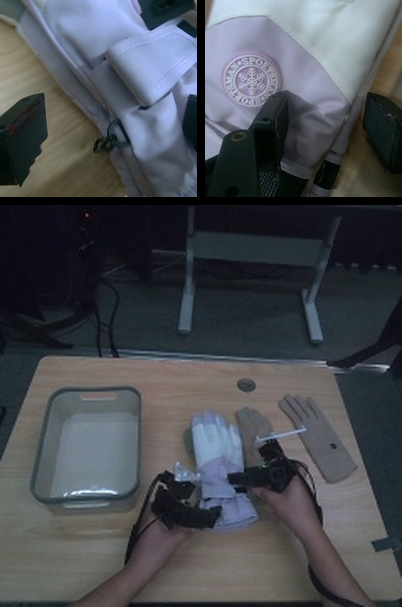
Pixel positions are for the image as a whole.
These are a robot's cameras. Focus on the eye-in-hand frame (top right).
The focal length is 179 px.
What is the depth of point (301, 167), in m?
0.093
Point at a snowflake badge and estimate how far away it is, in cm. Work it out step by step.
Pixel: (251, 80)
Edge pixels: (230, 97), (272, 60)
Size in pixels = √((272 - 230)² + (97 - 60)²) = 56 px
Actual size ≈ 3.3 cm
Distance = focal length × actual size / size in pixels = 179 × 3.3 / 56 = 10.5 cm
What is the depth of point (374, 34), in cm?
9.3
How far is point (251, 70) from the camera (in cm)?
10.2
